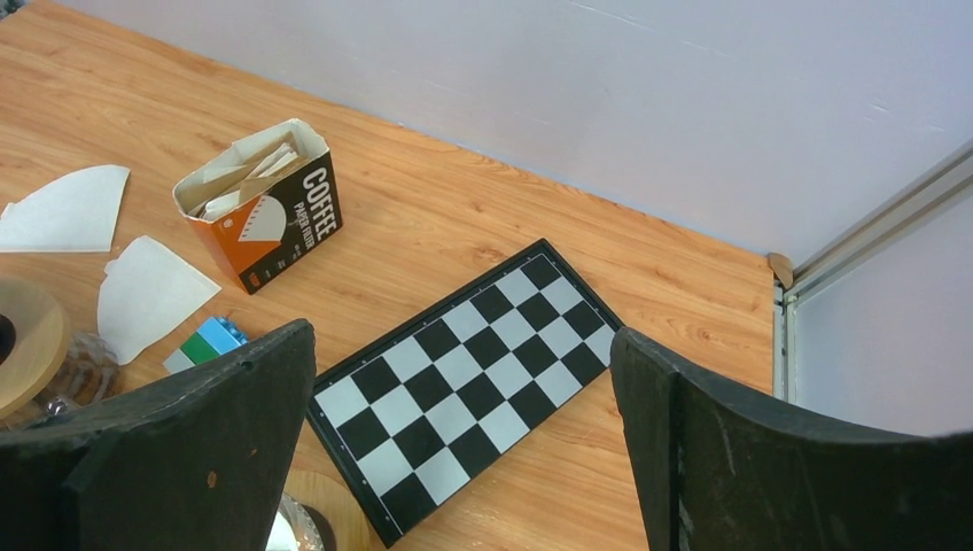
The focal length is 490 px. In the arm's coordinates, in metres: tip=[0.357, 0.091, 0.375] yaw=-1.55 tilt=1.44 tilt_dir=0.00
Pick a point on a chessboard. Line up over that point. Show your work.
Chessboard: pixel (430, 402)
Going straight down, the gripper lands at: (417, 494)
Gap right in the image ~ 0.008 m
Gap up in the image ~ 0.080 m
Image right, in the arm's axes = (cos(yaw), sin(yaw)) = (cos(-1.55), sin(-1.55)) = (0.021, -1.000)
Image up, in the arm's axes = (-sin(yaw), cos(yaw)) = (1.000, 0.021)
Move = gap right * image right + gap up * image up = 0.008 * (0.021, -1.000) + 0.080 * (1.000, 0.021) = (0.080, -0.006) m
New position = tip + move = (0.357, 0.091) + (0.080, -0.006) = (0.437, 0.085) m
Distance to move = sqrt(0.080**2 + (-0.006)**2) = 0.080 m
Lined up before moving (within 0.02 m)? 0.080 >= 0.02, so no
